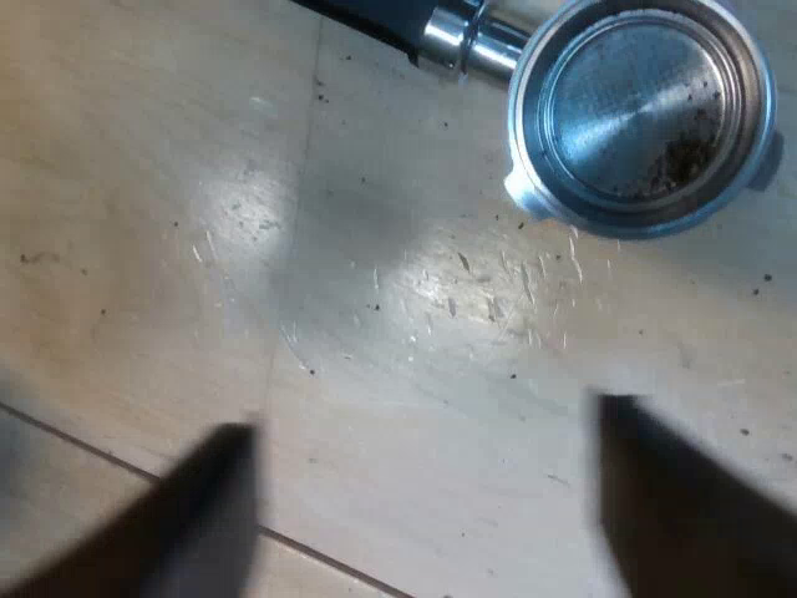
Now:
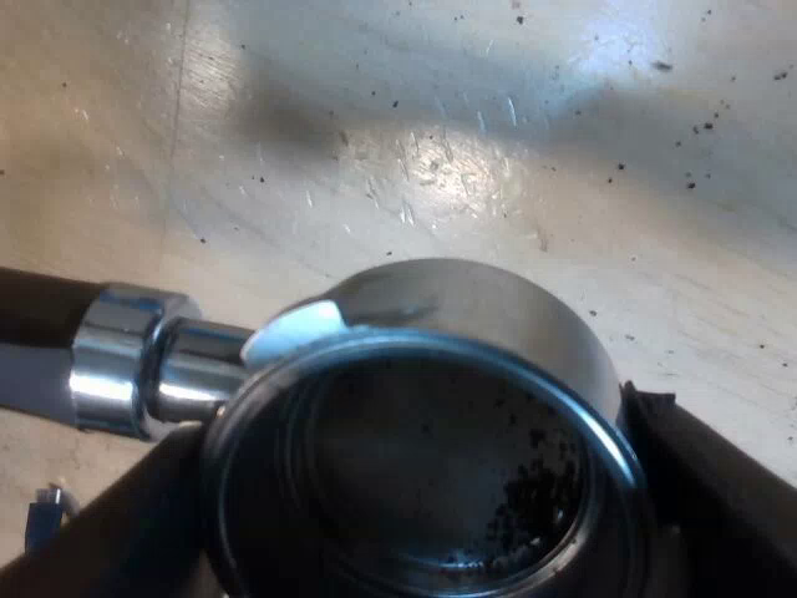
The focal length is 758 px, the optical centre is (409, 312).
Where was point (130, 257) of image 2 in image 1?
[234, 391]
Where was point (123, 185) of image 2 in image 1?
[232, 319]
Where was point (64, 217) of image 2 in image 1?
[168, 354]
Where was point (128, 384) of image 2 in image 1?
moved
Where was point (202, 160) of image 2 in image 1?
[315, 290]
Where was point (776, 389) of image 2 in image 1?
out of view
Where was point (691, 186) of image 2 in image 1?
out of view
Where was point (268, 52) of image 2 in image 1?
[386, 184]
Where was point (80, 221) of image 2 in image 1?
[184, 357]
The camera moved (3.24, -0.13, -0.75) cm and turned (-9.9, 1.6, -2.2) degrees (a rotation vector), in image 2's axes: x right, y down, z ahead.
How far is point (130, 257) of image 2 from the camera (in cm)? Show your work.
In image 1: (234, 391)
Lens distortion: small
Without the rotation = (234, 391) rotated by (9.9, -1.6, 2.2) degrees = (212, 253)
Disparity in x = 212 - 130 = 82 px
Pixels from centre = 212 - 409 = -197 px
Depth = (focal length · move right - pixels from centre · move ahead) / disparity = (758 · 3.24 - (-197) · (-0.75)) / 82 = (2455.92 - 147.75) / 82 = 2308.17 / 82 = 28.1 cm
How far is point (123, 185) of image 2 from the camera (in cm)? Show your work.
In image 1: (232, 319)
Lens distortion: small
Without the rotation = (232, 319) rotated by (9.9, -1.6, 2.2) degrees = (209, 179)
Disparity in x = 209 - 123 = 86 px
Pixels from centre = 209 - 409 = -200 px
Depth = (focal length · move right - pixels from centre · move ahead) / disparity = (758 · 3.24 - (-200) · (-0.75)) / 86 = (2455.92 - 150) / 86 = 2305.92 / 86 = 26.8 cm
